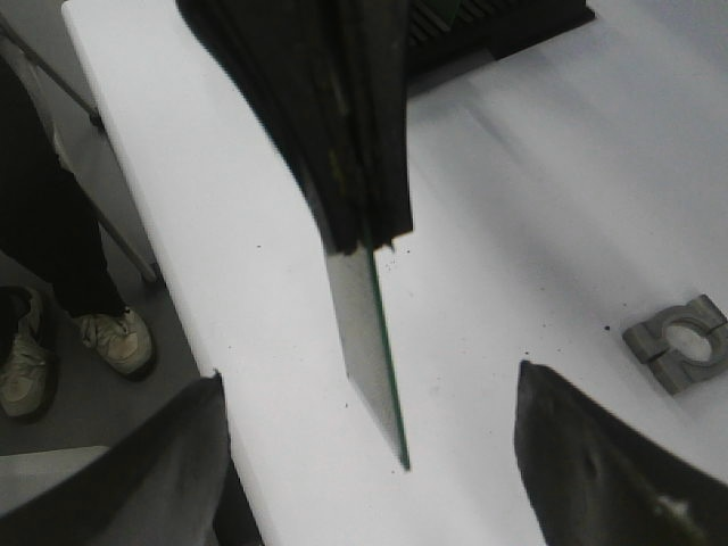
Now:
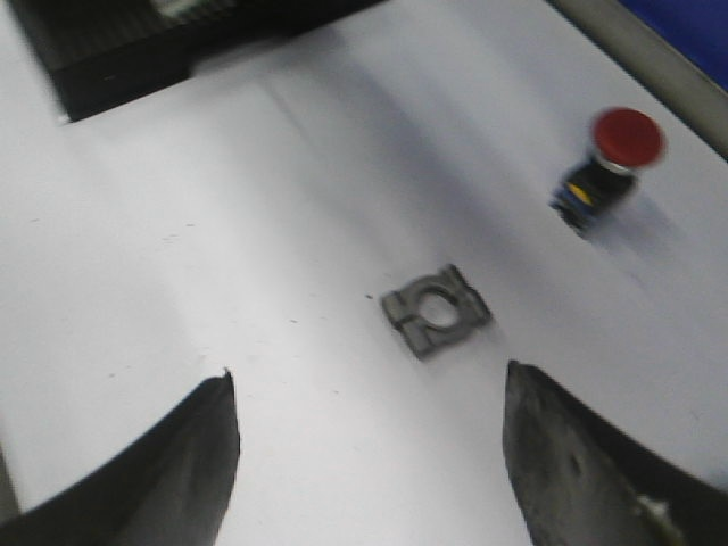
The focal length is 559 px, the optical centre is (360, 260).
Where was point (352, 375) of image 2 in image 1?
hidden
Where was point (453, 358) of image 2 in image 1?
[712, 398]
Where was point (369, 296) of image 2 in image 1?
[607, 327]
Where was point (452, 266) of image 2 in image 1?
[704, 297]
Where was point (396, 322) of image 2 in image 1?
[648, 357]
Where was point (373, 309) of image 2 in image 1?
[614, 342]
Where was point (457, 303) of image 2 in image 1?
[712, 335]
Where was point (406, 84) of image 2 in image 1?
[621, 104]
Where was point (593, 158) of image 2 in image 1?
out of view
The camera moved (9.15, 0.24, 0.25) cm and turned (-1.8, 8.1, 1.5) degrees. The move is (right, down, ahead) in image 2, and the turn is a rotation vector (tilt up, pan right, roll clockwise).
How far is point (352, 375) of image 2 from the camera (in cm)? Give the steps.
Same point in image 1: hidden, so can't triangulate
Depth by eye ≈ 31.8 cm
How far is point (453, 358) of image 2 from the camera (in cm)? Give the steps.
Same point in image 1: (712, 398)
Lens distortion: small
Corrected for the turn = (712, 398) rotated by (1.8, -8.1, -1.5) degrees = (611, 363)
Shift in x = 611 - 453 = 158 px
Pixels from centre = 611 - 360 = 251 px
Depth = (focal length * move right - pixels from centre * move ahead) / shift = (559 * 9.15 - 251 * 0.25) / 158 = (5114.85 - 62.75) / 158 = 5052.1 / 158 = 32.0 cm
